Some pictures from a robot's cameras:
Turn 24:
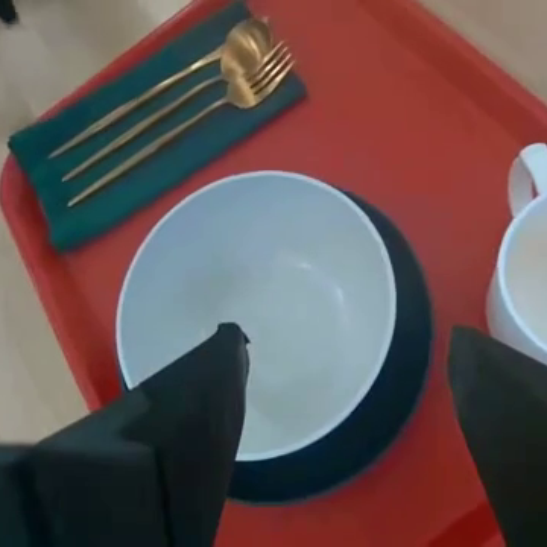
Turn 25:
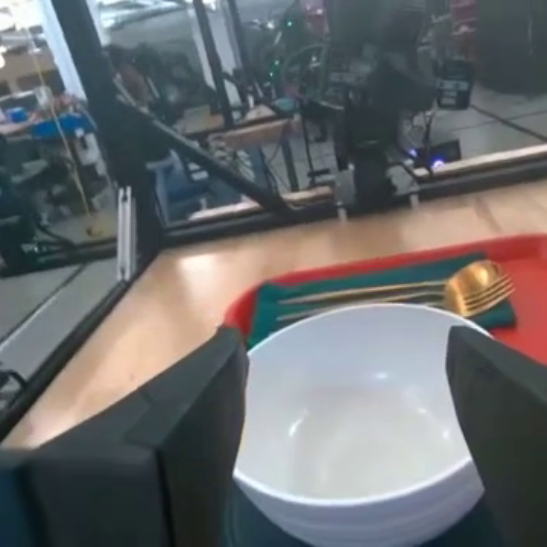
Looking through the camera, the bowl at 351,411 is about 297mm away.
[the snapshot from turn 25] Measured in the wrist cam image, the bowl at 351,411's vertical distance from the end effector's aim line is 127mm down.
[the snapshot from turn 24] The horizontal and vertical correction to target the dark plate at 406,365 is 42mm right and 80mm down.
